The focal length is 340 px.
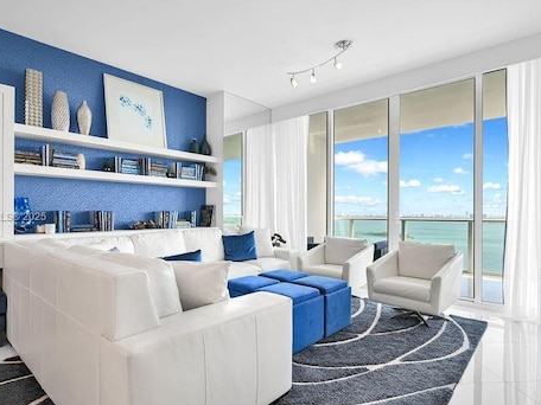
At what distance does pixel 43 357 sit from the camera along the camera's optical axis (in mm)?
1967

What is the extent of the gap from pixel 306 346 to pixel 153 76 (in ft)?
12.5

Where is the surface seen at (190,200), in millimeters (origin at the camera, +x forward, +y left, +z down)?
(5066, 1204, -17)

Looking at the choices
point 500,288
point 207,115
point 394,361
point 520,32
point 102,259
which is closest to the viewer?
point 102,259

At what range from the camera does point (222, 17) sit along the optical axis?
10.1 ft

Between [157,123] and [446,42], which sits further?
[157,123]

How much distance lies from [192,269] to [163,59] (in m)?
3.05

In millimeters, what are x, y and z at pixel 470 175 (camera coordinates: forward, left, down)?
(3907, -2326, -303)

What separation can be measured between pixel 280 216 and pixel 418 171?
2.21 meters

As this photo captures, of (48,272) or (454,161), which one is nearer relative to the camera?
(48,272)

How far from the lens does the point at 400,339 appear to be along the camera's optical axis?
287cm

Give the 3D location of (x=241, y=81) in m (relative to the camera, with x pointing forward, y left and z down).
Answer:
(4.64, 0.39, -1.64)

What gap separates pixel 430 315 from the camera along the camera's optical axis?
329 centimetres

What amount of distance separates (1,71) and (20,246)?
1999 mm

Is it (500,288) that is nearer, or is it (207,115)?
(500,288)

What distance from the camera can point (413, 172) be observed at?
4460mm

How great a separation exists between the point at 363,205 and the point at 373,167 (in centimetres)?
60

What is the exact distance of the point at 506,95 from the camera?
11.8 feet

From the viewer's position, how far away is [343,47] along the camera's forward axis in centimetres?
363

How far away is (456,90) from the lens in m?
4.24

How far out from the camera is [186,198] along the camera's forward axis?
5.02m

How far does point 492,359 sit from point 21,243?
3.82 meters

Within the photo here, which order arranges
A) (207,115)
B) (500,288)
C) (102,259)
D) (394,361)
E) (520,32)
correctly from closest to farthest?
(102,259) < (394,361) < (520,32) < (500,288) < (207,115)
